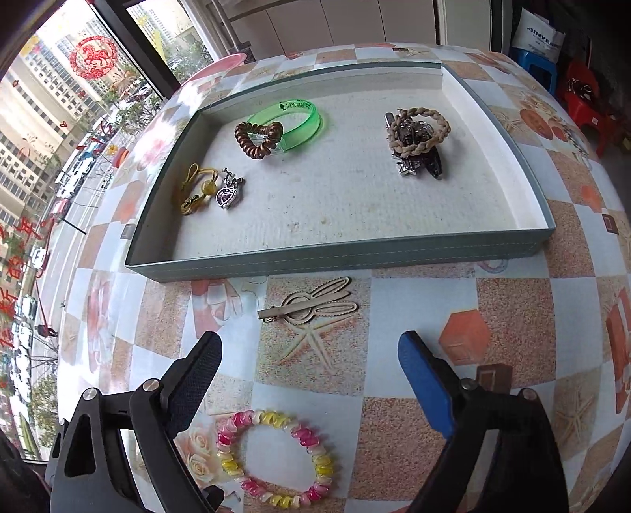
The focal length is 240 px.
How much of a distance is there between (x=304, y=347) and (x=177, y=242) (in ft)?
0.47

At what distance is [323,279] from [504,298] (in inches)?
4.47

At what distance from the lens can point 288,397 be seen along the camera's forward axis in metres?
0.12

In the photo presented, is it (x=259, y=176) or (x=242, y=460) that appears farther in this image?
(x=259, y=176)

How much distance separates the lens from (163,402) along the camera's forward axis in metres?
0.06

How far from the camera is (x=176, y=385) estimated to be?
0.07m

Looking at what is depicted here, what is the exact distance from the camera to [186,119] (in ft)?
0.96

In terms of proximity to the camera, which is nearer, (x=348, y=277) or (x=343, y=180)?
(x=348, y=277)

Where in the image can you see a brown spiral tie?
(256,138)

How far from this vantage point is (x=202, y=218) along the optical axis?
19.0cm

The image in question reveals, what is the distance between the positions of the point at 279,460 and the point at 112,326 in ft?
0.67

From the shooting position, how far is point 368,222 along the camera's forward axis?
0.478 feet

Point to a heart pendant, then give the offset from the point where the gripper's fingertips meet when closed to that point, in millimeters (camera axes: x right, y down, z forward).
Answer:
(229, 193), offset (-65, -98, 53)

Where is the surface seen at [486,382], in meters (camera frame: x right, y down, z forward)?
(0.097, 0.062, 0.096)

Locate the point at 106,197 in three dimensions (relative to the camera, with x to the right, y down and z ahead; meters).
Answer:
(-0.321, -0.115, 0.271)

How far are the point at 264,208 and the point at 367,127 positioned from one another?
0.11 meters

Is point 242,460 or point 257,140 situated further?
point 257,140

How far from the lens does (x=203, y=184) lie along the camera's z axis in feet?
0.62

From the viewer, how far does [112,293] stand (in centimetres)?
19.6

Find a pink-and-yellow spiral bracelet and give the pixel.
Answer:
(276,458)

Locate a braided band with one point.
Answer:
(418, 138)

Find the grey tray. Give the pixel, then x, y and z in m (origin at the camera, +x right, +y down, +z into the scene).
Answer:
(335, 257), at (0.013, -0.006, 0.120)

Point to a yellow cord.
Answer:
[197, 190]
